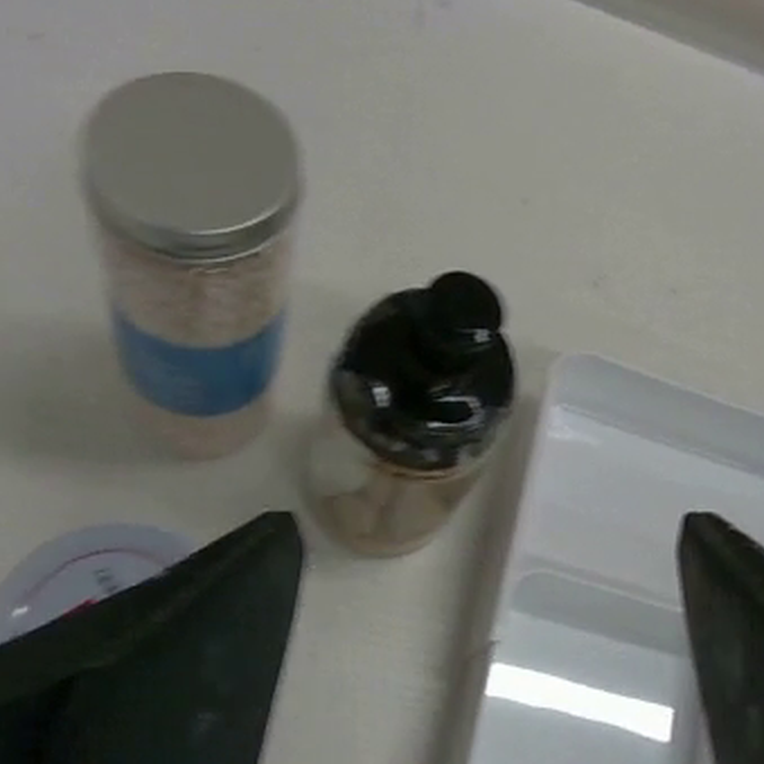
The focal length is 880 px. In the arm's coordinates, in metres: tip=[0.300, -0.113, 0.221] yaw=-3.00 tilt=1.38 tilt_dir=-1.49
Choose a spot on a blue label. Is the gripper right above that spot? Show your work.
Blue label: pixel (183, 379)
Going straight down, the gripper lands at: (325, 733)
Error right in the picture ≈ -0.067 m
Error up in the picture ≈ 0.101 m
Picture right, in the arm's axes = (cos(yaw), sin(yaw)) = (cos(-3.00), sin(-3.00)) = (-0.990, -0.141)
Picture up, in the arm's axes = (-sin(yaw), cos(yaw)) = (0.141, -0.990)
Move = error right * picture right + error up * picture up = -0.067 * (-0.990, -0.141) + 0.101 * (0.141, -0.990) = (0.081, -0.091) m
Goal = tip + move = (0.300, -0.113) + (0.081, -0.091) = (0.381, -0.204) m
Distance to move = sqrt(0.081^2 + (-0.091)^2) = 0.122 m
Lined up (within 0.02 m)? 0.122 >= 0.02, so no
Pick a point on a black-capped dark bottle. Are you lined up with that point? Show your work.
Black-capped dark bottle: pixel (424, 377)
Going straight down, the gripper lands at: (325, 733)
Error right in the picture ≈ 0.006 m
Error up in the picture ≈ 0.087 m
Picture right, in the arm's axes = (cos(yaw), sin(yaw)) = (cos(-3.00), sin(-3.00)) = (-0.990, -0.141)
Picture up, in the arm's axes = (-sin(yaw), cos(yaw)) = (0.141, -0.990)
Move = error right * picture right + error up * picture up = 0.006 * (-0.990, -0.141) + 0.087 * (0.141, -0.990) = (0.006, -0.087) m
Goal = tip + move = (0.300, -0.113) + (0.006, -0.087) = (0.306, -0.200) m
Distance to move = sqrt(0.006^2 + (-0.087)^2) = 0.087 m
Lined up (within 0.02 m)? 0.087 >= 0.02, so no
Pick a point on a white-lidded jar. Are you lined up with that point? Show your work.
White-lidded jar: pixel (188, 154)
Going straight down, the gripper lands at: (325, 733)
Error right in the picture ≈ -0.070 m
Error up in the picture ≈ 0.126 m
Picture right, in the arm's axes = (cos(yaw), sin(yaw)) = (cos(-3.00), sin(-3.00)) = (-0.990, -0.141)
Picture up, in the arm's axes = (-sin(yaw), cos(yaw)) = (0.141, -0.990)
Move = error right * picture right + error up * picture up = -0.070 * (-0.990, -0.141) + 0.126 * (0.141, -0.990) = (0.087, -0.115) m
Goal = tip + move = (0.300, -0.113) + (0.087, -0.115) = (0.387, -0.228) m
Distance to move = sqrt(0.087^2 + (-0.115)^2) = 0.144 m
Lined up (within 0.02 m)? 0.144 >= 0.02, so no
